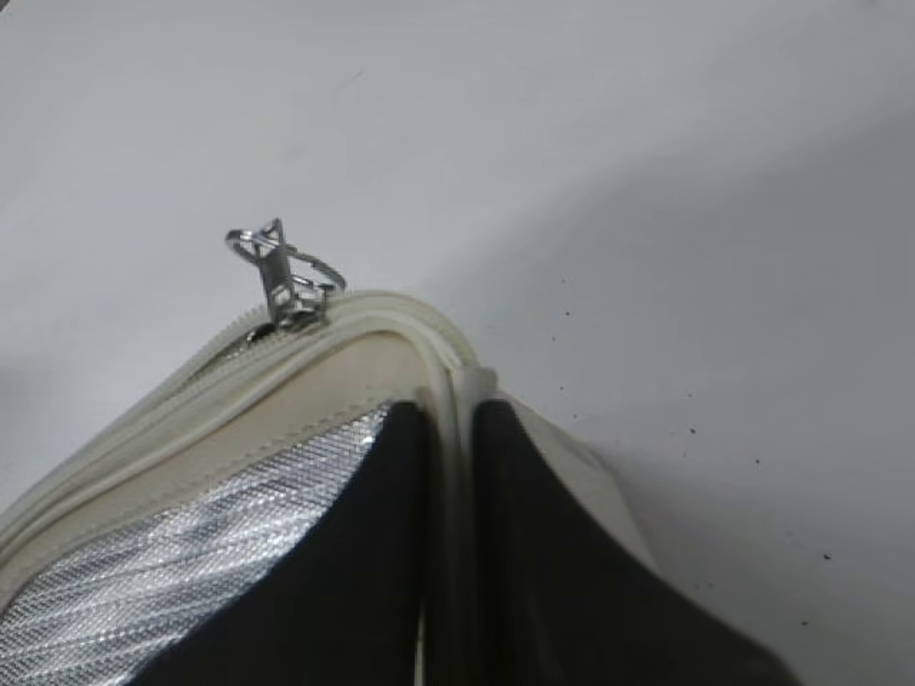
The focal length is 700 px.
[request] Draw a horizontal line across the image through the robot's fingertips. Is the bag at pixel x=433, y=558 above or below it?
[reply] below
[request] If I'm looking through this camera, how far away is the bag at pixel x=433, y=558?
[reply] 4 in
